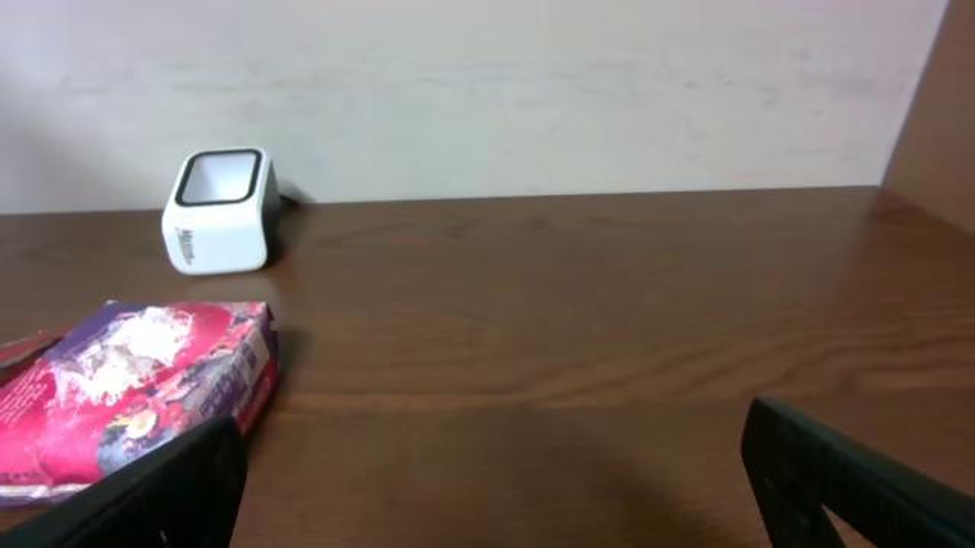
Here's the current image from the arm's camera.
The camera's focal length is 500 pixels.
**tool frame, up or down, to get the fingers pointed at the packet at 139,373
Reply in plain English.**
It's down.

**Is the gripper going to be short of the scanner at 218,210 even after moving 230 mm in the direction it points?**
yes

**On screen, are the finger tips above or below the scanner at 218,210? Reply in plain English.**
In the picture, the finger tips are below the scanner at 218,210.

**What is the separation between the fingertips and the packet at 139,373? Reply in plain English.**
Something like 256 mm.

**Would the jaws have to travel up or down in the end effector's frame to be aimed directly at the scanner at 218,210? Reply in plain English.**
You'd move down.

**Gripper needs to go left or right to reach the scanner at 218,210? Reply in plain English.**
Should be left.

